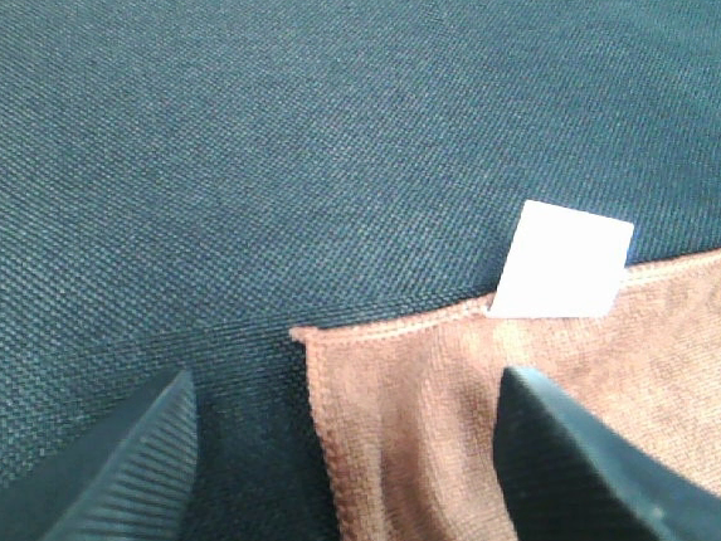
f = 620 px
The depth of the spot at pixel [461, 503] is 13.5 centimeters.
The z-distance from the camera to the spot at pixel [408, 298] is 15.3 centimeters.
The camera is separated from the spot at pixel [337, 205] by 16.3 centimeters.
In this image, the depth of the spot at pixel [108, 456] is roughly 8.5 centimeters.
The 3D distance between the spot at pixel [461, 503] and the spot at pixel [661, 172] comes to 11.6 centimeters.
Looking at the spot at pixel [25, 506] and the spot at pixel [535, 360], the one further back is the spot at pixel [535, 360].
